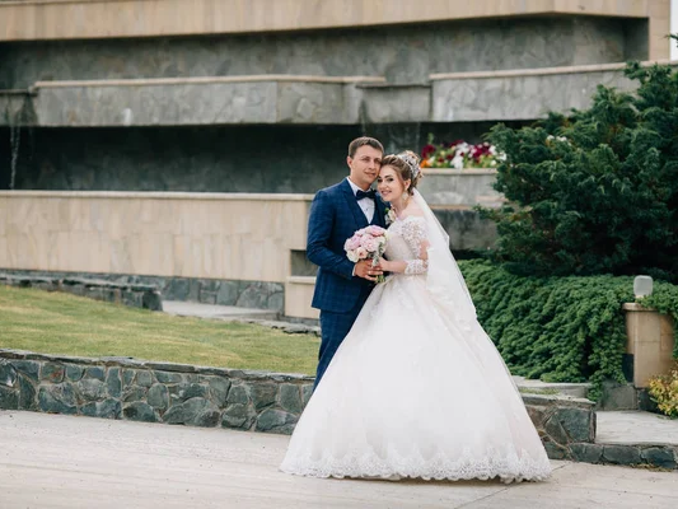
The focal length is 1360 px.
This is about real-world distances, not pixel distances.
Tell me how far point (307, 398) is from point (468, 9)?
17.0 m

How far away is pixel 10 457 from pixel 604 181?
320 inches

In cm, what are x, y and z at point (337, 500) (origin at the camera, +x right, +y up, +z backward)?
(-1, -177, -980)

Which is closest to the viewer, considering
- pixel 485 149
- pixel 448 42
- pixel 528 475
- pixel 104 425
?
pixel 528 475

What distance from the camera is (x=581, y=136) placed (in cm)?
1729

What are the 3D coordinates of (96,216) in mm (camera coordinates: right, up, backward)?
(-4654, 719, -26072)

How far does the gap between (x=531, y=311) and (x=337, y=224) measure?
5.65 metres

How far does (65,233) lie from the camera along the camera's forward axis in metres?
26.4

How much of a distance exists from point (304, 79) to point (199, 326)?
30.0 ft

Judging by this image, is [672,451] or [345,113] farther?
[345,113]

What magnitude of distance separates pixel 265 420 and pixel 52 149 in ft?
70.1

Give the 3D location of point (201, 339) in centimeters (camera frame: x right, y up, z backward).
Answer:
(-182, -112, -1800)

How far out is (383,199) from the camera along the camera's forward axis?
11.4 m

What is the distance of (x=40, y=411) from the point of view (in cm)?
1438

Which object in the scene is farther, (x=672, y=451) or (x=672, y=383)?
(x=672, y=383)

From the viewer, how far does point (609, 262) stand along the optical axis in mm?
16520

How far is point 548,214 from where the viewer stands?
1671 cm

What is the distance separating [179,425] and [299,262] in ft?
33.1

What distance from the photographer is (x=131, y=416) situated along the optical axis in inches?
550

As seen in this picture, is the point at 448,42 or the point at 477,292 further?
the point at 448,42

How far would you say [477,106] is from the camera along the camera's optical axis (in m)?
26.2

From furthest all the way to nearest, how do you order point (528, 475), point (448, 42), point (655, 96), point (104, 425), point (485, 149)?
point (448, 42), point (485, 149), point (655, 96), point (104, 425), point (528, 475)

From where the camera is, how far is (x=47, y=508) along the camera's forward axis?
9.33 meters
